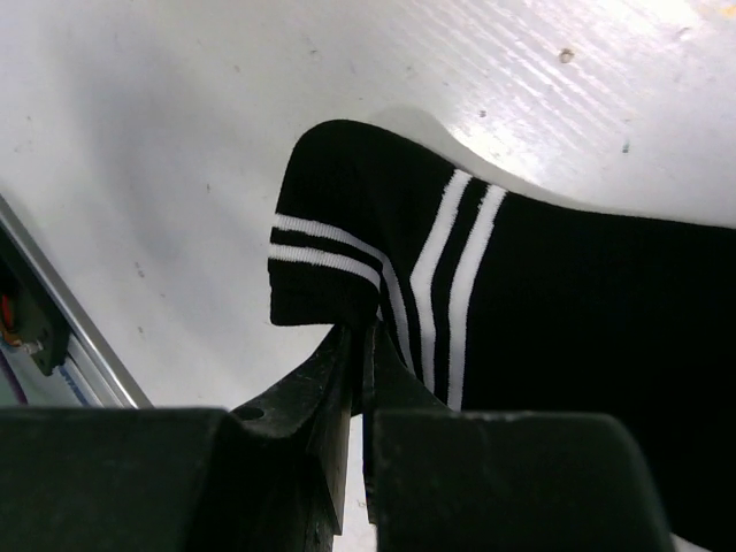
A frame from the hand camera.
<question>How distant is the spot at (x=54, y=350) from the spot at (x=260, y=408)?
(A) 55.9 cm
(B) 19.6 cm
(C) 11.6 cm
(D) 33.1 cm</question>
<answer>D</answer>
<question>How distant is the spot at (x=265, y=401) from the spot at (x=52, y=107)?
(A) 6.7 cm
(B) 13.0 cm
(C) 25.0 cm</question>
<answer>C</answer>
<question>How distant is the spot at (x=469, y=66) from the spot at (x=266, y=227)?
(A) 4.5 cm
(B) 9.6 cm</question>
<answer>B</answer>
